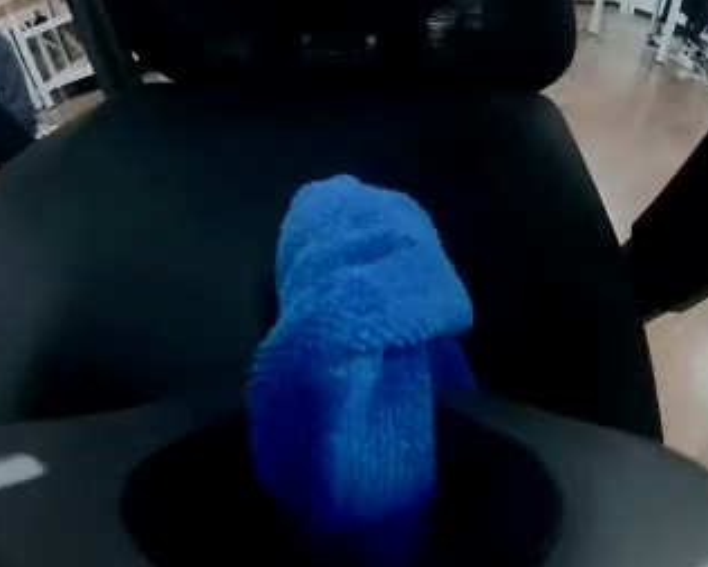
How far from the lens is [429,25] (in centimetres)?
22.3

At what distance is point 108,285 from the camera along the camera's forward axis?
6.67 inches

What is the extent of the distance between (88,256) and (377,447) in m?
0.204

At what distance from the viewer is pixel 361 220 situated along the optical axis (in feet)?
0.292

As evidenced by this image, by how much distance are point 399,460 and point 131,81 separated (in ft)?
2.414

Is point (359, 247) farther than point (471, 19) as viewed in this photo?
No

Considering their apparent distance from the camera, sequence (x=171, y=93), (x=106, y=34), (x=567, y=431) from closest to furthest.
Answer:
(x=567, y=431) → (x=171, y=93) → (x=106, y=34)

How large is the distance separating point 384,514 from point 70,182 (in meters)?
0.299

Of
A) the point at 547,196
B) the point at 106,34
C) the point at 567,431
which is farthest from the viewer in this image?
the point at 106,34

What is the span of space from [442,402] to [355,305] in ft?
0.111

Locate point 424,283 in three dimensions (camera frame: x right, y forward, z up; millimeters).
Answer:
(17, 80, 0)

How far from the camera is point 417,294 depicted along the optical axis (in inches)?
3.07

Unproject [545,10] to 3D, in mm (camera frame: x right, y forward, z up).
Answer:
(155, 189, 206)

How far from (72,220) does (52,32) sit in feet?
11.040

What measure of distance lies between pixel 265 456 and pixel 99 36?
0.702m

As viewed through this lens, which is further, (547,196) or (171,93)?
(171,93)

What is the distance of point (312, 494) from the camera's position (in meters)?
0.073

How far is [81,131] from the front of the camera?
25.6 cm

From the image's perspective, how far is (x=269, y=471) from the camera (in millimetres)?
78

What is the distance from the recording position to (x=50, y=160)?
0.756 feet

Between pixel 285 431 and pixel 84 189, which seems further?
pixel 84 189

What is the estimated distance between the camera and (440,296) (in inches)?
3.16

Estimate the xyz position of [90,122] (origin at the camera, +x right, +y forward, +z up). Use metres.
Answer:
(-0.271, 0.266, 0.151)
